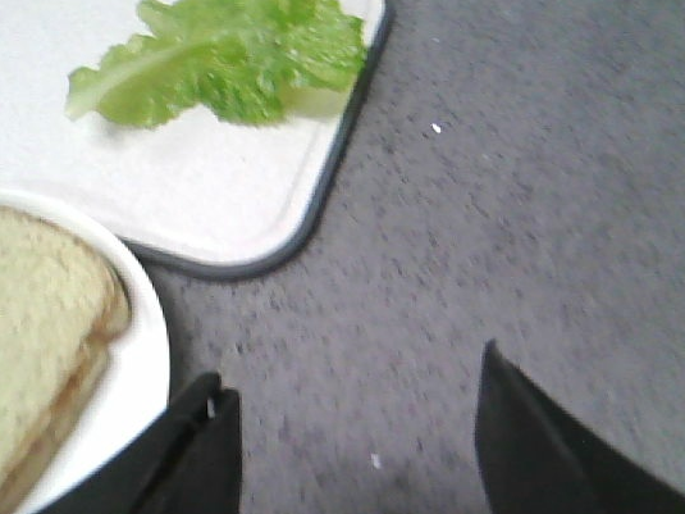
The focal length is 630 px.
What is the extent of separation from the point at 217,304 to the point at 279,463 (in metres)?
0.075

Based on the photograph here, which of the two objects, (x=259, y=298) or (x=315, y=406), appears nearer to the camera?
(x=315, y=406)

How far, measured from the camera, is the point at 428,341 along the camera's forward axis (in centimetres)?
28.1

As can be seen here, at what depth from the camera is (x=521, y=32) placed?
1.330 ft

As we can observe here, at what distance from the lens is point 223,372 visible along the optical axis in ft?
0.870

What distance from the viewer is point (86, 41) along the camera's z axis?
35.8 centimetres

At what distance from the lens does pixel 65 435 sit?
23.5 centimetres

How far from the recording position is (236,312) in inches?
11.05

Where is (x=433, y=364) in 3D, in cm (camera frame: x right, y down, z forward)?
(4.0, 4.7, 27.6)

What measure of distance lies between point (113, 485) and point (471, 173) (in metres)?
0.286

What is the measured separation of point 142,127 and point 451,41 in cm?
19.7

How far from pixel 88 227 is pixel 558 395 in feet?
0.702

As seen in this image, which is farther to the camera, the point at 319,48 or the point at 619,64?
the point at 619,64

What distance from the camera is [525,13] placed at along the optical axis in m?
0.417

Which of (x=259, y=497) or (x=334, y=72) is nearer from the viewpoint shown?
(x=259, y=497)

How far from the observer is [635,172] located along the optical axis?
1.139 ft

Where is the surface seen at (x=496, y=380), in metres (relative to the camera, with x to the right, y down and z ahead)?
(0.025, 0.020, 0.104)

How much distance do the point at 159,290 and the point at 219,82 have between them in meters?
0.121

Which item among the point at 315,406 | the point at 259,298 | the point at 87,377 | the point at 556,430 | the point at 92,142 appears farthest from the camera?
the point at 92,142

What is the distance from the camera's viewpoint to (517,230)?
31.9cm

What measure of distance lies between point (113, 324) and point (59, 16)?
21.8 cm

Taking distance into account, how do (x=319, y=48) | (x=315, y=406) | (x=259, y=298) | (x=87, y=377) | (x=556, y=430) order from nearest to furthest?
(x=556, y=430) → (x=87, y=377) → (x=315, y=406) → (x=259, y=298) → (x=319, y=48)

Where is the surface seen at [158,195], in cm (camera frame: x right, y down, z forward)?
(-8.9, -3.0, 30.3)
